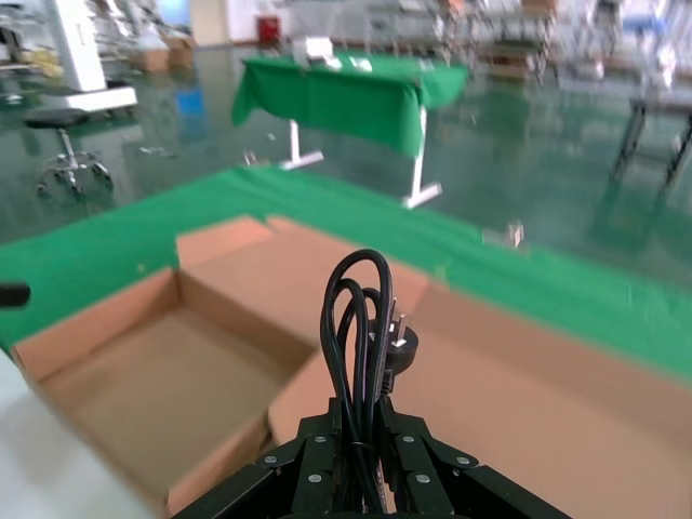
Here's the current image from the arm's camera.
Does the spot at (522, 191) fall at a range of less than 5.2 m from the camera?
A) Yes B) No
A
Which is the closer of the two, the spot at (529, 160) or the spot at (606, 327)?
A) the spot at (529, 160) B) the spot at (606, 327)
B
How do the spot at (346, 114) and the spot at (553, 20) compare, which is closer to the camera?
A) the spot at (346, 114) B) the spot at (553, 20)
A
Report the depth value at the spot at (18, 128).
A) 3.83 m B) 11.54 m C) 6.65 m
A
